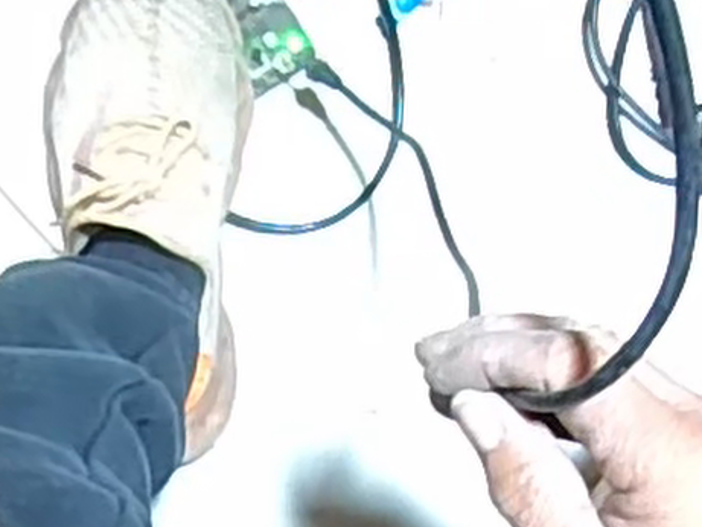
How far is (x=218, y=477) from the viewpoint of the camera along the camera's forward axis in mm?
749

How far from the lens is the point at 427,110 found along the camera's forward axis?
0.765 m

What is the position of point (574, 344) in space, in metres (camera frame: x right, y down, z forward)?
(0.060, 0.022, 0.311)

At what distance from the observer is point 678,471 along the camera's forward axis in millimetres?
290

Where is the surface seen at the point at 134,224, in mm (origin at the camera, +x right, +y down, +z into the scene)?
(-110, -18, 642)

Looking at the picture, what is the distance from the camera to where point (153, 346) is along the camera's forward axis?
0.558m

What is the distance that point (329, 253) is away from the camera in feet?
2.487

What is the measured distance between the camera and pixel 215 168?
692 mm

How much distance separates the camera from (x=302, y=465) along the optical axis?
2.470 ft

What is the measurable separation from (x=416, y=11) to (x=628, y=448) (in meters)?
0.523

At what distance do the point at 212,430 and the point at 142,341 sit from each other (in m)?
0.207

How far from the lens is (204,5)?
2.327 ft

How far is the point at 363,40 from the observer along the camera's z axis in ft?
2.544

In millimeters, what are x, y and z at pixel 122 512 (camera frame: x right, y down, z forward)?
(-66, 73, 352)
